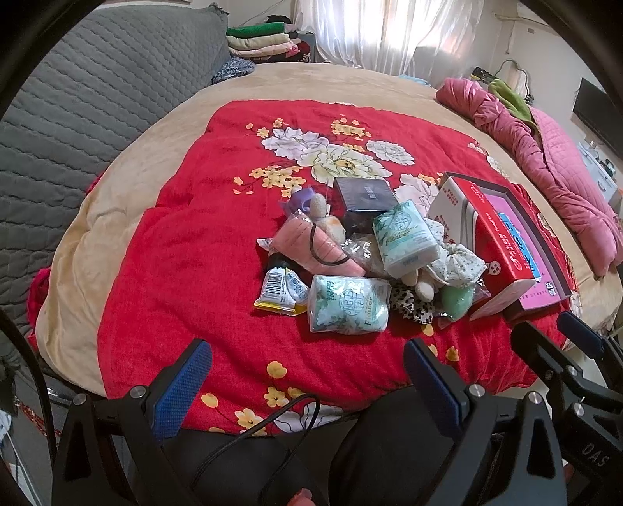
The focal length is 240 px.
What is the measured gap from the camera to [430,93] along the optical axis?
42.20 inches

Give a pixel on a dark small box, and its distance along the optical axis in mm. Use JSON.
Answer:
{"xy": [366, 199], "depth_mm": 272}

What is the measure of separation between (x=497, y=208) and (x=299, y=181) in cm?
43.3

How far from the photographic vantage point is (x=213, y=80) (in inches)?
36.17

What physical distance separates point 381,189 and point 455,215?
109 mm

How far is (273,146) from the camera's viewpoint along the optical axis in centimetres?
45.6

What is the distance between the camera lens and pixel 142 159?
409mm

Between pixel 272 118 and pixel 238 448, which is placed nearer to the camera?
pixel 238 448

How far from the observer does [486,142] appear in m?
0.680

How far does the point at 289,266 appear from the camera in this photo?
253 mm

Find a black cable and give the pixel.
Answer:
[260, 425]

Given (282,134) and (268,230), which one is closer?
(268,230)

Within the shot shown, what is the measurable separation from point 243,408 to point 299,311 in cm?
11.7

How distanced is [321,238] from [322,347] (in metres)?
0.109

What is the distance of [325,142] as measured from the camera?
466mm

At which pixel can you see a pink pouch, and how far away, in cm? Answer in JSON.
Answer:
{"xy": [317, 249], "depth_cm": 23.9}

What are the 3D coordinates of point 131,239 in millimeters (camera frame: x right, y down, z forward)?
(-249, -46, 266)

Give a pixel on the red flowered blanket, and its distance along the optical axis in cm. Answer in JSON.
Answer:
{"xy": [175, 249], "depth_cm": 27.4}

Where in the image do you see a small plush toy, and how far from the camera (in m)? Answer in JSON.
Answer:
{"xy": [327, 222], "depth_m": 0.254}

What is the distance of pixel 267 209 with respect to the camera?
1.075 ft

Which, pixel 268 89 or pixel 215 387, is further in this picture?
pixel 268 89

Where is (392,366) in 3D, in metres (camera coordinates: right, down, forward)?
(0.088, 0.100, 0.229)
